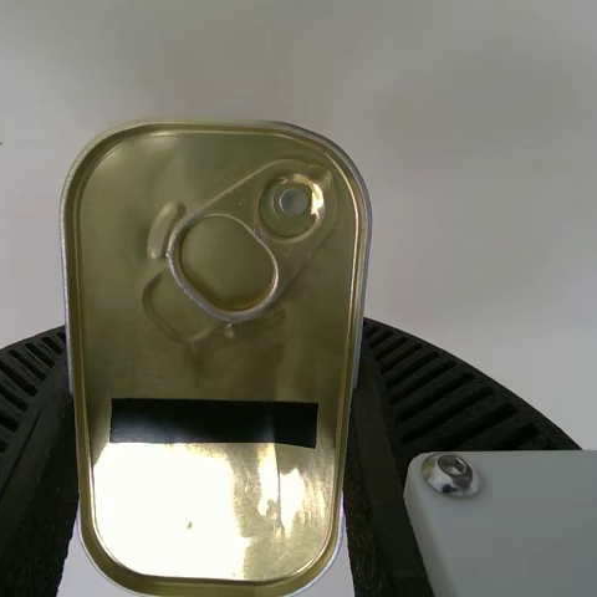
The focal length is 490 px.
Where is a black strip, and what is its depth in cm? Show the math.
Position in the image: (213, 422)
Opposite edges: (111, 420), (316, 425)
Apparent span = sqrt((316 - 111)^2 + (425 - 420)^2) = 205 px
Physical span ≈ 3.9 cm
Depth = focal length * physical span / apparent span = 490 * 3.9 / 205 = 9.3 cm
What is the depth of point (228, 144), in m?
0.084
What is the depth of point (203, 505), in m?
0.095
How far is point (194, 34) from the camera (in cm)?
21.5
